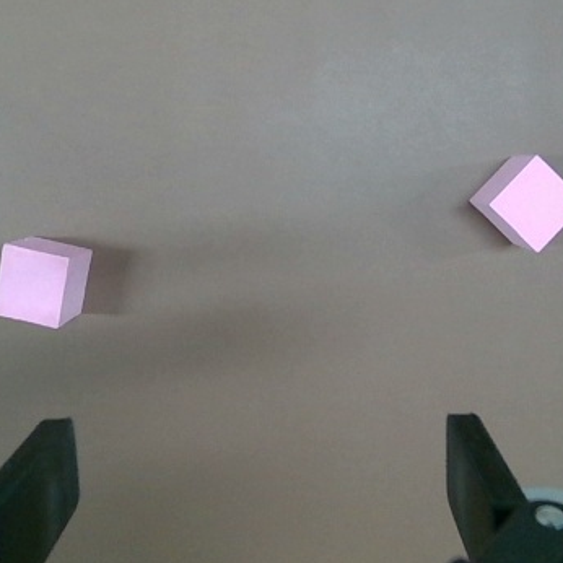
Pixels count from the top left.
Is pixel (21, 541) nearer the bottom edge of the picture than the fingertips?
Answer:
yes
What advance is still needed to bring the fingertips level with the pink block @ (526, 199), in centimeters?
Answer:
36.7
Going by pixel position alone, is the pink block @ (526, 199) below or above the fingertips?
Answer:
above
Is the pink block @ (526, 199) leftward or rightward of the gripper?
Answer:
right
